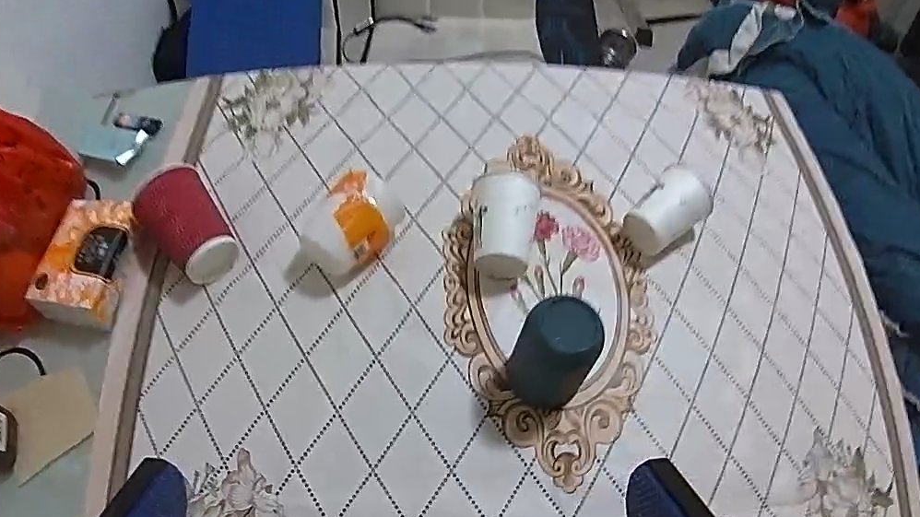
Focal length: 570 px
<question>Figure out the length of the white paper cup located at (x=506, y=226).</question>
<answer>My estimate is 11.1 cm.</answer>
<question>Ignore everything else; how wide is the white paper cup located at (x=506, y=226)?</question>
<answer>About 5.9 cm, judging by the image.</answer>
<question>hey which is further back, the dark red ribbed paper cup located at (x=185, y=223) or the dark teal cup located at (x=557, y=352)</question>
<answer>Looks like the dark red ribbed paper cup.</answer>
<question>camera to the ornate oval medallion distance pls</question>
<answer>46.9 cm from the camera.</answer>
<question>At what distance from the camera does the white paper cup located at (x=506, y=226) appear?</question>
<answer>I'd say 52.2 cm.</answer>
<question>What distance is there between the orange-and-white cup located at (x=349, y=232) and the dark teal cup located at (x=557, y=352)?</question>
<answer>That's roughly 22.0 cm.</answer>
<question>What's the depth to the white diamond-patterned tablecloth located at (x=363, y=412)?</question>
<answer>Roughly 49.7 cm.</answer>
